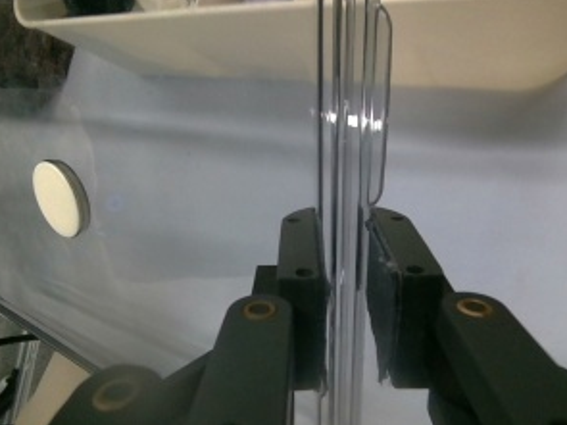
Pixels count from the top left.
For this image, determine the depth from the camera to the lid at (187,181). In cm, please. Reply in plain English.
Measured from the camera, the lid at (187,181) is 25.4 cm away.

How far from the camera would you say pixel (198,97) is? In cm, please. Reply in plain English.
In this image, the depth of pixel (198,97) is roughly 24.7 cm.

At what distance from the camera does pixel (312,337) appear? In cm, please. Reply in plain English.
Pixel (312,337) is at a depth of 7.8 cm.

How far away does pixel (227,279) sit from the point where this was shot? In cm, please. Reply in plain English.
The camera sees pixel (227,279) at a depth of 23.9 cm.

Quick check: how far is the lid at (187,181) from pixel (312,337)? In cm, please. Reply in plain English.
The Euclidean distance from the lid at (187,181) to pixel (312,337) measures 19.2 cm.

